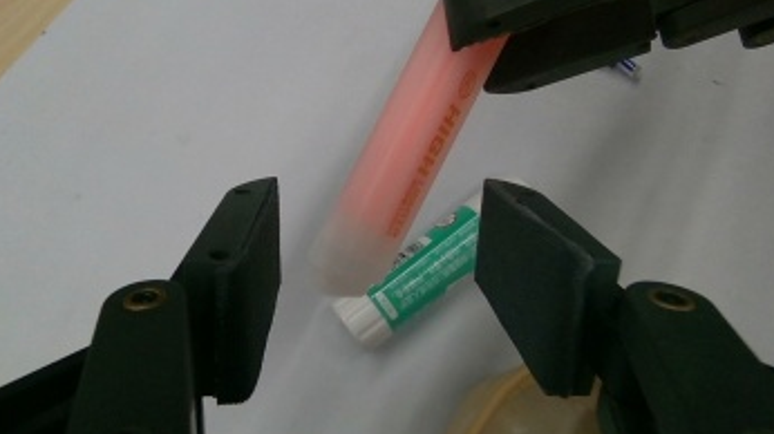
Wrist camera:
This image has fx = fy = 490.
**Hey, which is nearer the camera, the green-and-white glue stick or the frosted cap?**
The frosted cap sits closer.

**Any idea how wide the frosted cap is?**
2.0 centimetres

